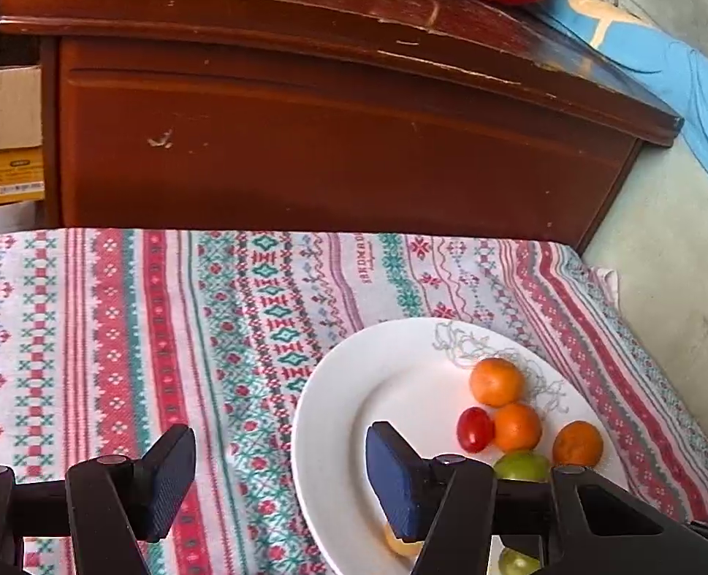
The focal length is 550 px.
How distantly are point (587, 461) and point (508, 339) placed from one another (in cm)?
11.8

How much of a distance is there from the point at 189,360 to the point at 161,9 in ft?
0.611

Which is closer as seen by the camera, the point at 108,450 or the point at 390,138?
the point at 108,450

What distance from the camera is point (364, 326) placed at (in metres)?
0.340

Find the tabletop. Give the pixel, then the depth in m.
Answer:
[47,356], 0.252 m

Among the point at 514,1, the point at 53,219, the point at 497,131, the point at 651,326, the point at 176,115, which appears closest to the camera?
the point at 176,115

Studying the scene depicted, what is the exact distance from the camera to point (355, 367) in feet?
0.977

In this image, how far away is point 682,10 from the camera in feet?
1.799

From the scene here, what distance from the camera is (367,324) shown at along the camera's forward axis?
0.342m

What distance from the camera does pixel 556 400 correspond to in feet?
1.081

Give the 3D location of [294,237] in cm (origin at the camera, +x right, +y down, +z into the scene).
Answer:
(-3.9, -3.2, 35.4)

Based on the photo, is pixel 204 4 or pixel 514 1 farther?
pixel 514 1

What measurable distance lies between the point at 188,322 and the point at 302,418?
0.296ft

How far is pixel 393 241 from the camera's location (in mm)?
392

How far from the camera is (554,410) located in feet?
1.064

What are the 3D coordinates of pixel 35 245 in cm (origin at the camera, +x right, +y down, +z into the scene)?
(-18.5, -2.6, 28.0)

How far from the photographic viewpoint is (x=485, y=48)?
0.995ft

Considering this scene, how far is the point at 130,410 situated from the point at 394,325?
160 mm
